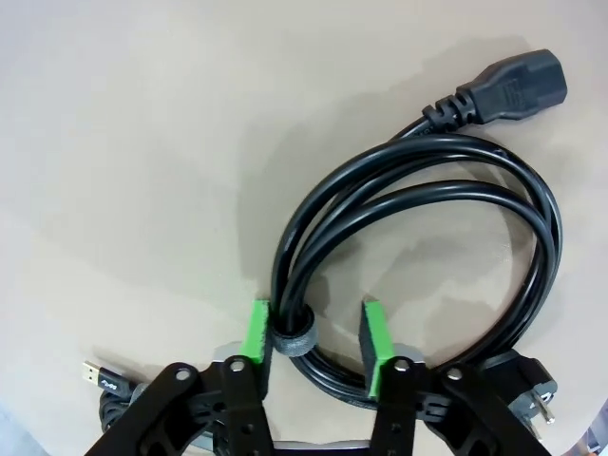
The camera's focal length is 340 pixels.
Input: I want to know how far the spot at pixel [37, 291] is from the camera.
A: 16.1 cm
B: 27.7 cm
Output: A
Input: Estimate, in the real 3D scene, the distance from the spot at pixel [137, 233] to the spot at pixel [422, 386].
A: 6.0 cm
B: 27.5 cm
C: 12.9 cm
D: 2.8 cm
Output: C
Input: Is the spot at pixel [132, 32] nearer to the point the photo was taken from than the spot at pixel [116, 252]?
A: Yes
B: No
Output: A
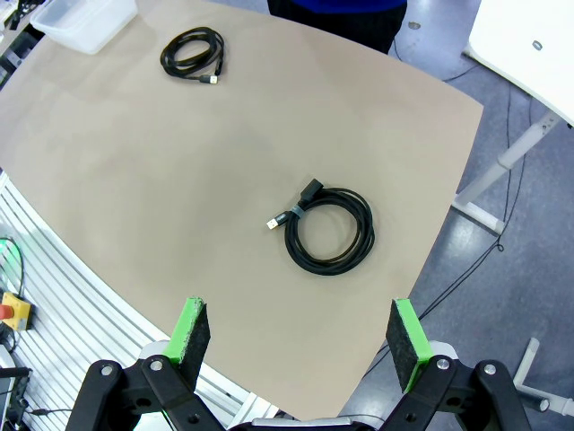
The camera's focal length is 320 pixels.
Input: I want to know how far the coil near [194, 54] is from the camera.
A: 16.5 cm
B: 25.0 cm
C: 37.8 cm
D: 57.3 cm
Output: D
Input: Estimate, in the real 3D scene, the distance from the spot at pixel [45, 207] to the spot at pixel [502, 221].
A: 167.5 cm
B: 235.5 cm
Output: A
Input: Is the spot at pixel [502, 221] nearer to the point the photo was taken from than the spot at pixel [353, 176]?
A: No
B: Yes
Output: A
